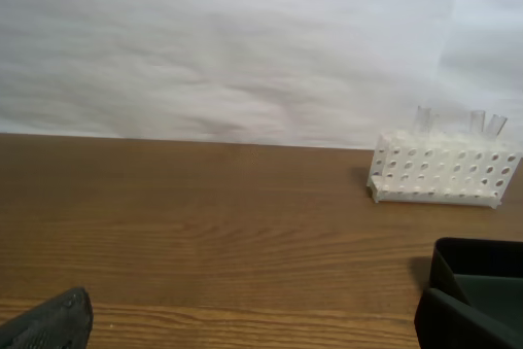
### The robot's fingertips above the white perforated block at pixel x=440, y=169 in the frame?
no

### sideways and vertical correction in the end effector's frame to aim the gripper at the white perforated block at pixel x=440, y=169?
23.0 cm right, then 10.4 cm down

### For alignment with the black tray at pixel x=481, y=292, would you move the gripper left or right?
right

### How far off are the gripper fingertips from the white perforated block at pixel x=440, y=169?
43.4 cm

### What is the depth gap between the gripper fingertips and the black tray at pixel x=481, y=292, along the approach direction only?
19.0 cm

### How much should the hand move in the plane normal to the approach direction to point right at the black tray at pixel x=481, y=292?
21.7 cm right, then 16.8 cm down

